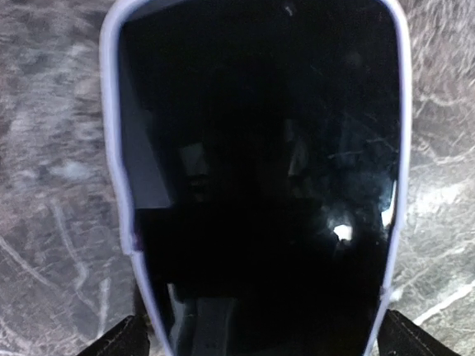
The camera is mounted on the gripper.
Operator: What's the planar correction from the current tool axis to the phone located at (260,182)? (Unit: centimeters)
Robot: 0.2 centimeters to the left; 5.6 centimeters up
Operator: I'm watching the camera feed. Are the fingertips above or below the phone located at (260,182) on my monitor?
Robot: Below
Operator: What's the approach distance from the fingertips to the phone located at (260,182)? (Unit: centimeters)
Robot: Around 0.8 centimeters
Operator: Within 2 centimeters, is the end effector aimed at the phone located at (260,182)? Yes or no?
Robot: No
